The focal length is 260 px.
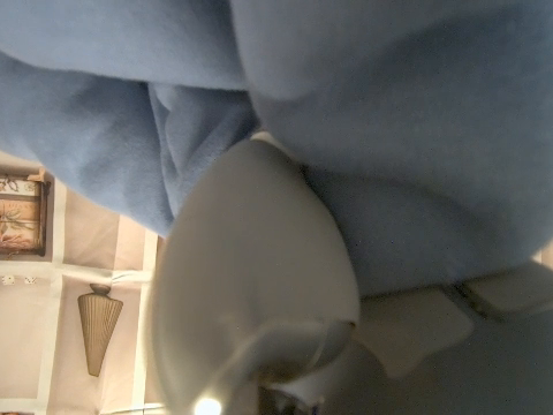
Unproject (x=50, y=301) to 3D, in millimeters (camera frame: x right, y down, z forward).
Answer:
(-369, 142, 438)

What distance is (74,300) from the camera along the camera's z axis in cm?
43.8

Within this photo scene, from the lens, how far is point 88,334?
0.43 m

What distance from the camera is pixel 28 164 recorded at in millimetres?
431

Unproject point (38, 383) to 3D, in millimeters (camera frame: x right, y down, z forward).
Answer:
(-383, 262, 430)

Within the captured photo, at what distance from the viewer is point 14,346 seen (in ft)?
1.41

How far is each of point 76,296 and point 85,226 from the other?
0.354 feet

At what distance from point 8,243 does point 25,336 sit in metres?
0.14

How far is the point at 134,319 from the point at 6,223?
24.4 cm

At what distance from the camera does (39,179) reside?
1.428ft

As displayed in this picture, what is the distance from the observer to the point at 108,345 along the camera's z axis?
1.410ft

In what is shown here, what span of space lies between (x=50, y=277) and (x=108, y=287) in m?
0.10

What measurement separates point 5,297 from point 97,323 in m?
0.15

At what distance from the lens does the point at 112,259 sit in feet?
1.42

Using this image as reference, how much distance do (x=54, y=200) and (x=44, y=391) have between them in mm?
285

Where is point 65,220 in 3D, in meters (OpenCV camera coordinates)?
(-0.344, 0.021, 0.440)

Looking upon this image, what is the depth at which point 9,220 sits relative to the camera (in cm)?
43.4

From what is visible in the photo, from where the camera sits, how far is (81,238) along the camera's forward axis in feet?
1.44
